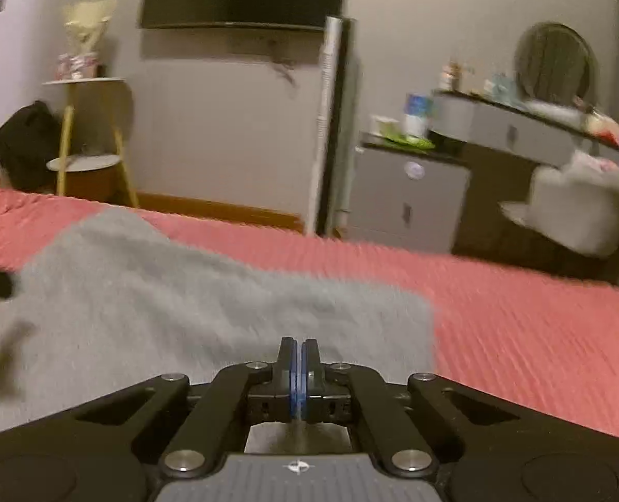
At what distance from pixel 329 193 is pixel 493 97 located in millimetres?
870

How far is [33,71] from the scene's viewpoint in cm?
171.1

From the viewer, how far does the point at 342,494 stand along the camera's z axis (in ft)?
0.160

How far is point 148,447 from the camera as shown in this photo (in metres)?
0.060

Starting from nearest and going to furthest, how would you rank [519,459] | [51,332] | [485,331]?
[519,459], [51,332], [485,331]

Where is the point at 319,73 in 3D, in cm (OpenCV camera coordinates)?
(5.5, -84.8, 170.4)

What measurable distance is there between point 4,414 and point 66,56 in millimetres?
1873

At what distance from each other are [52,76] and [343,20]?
1682 millimetres

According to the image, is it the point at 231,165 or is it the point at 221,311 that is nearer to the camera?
the point at 221,311

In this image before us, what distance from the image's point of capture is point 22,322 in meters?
0.195

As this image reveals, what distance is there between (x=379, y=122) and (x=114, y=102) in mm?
1419

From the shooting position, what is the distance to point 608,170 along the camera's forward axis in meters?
0.994

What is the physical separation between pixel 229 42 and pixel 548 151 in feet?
5.014

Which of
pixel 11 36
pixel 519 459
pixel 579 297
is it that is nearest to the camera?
pixel 519 459

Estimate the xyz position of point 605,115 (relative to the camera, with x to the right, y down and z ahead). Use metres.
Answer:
(1.531, -0.697, 1.450)

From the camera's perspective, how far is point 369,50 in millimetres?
1549

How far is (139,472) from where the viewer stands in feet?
0.160

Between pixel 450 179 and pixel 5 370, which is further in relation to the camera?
pixel 450 179

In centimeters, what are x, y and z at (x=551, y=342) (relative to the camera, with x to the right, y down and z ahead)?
(25.6, 9.5, 33.9)

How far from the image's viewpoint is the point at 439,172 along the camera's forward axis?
134.0 centimetres

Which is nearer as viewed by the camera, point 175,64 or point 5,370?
point 5,370

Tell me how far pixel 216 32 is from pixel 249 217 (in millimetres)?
982

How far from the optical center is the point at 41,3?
1.536 meters
